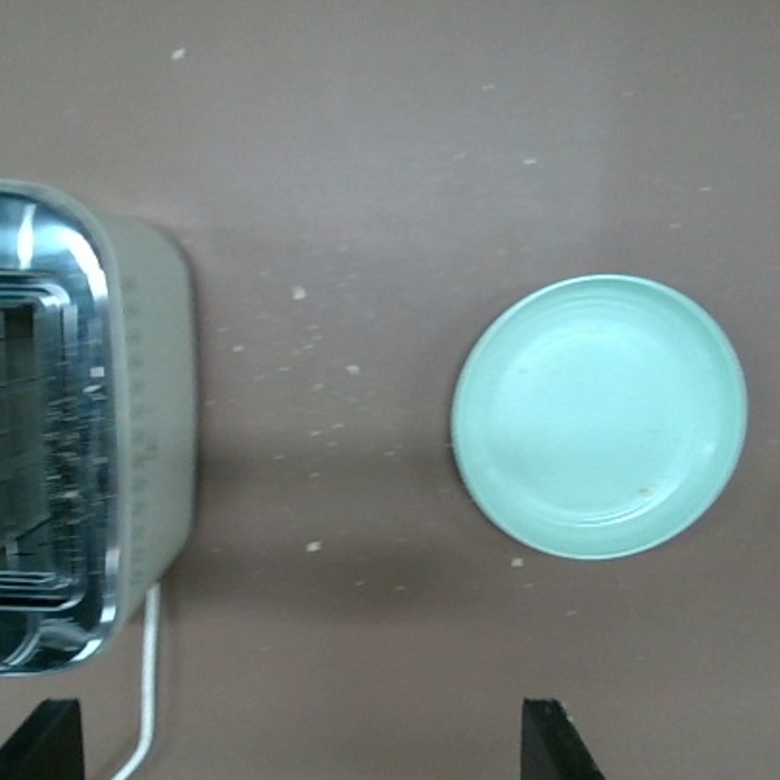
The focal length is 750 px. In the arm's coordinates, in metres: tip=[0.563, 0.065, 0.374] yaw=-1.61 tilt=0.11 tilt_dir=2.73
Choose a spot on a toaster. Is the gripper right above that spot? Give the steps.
Toaster: pixel (52, 304)
Where the gripper would land: (359, 415)
Gap right in the picture ≈ -0.139 m
Gap up in the picture ≈ 0.087 m
Picture right, in the arm's axes = (cos(yaw), sin(yaw)) = (cos(-1.61), sin(-1.61)) = (-0.039, -0.999)
Picture up, in the arm's axes = (-sin(yaw), cos(yaw)) = (0.999, -0.039)
Move = gap right · picture right + gap up · picture up = -0.139 · (-0.039, -0.999) + 0.087 · (0.999, -0.039) = (0.092, 0.135) m
Target = tip + move = (0.563, 0.065) + (0.092, 0.135) = (0.655, 0.200) m
Distance to move = √(0.092² + 0.135²) = 0.163 m
Lined up (within 0.02 m)? 0.163 ≥ 0.02, so no
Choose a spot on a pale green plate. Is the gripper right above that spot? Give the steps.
Pale green plate: pixel (600, 404)
Where the gripper would land: (359, 415)
Gap right in the picture ≈ 0.172 m
Gap up in the picture ≈ 0.006 m
Picture right, in the arm's axes = (cos(yaw), sin(yaw)) = (cos(-1.61), sin(-1.61)) = (-0.039, -0.999)
Picture up, in the arm's axes = (-sin(yaw), cos(yaw)) = (0.999, -0.039)
Move = gap right · picture right + gap up · picture up = 0.172 · (-0.039, -0.999) + 0.006 · (0.999, -0.039) = (-0.001, -0.172) m
Target = tip + move = (0.563, 0.065) + (-0.001, -0.172) = (0.562, -0.107) m
Distance to move = √((-0.001)² + (-0.172)²) = 0.172 m
Lined up (within 0.02 m)? 0.172 ≥ 0.02, so no
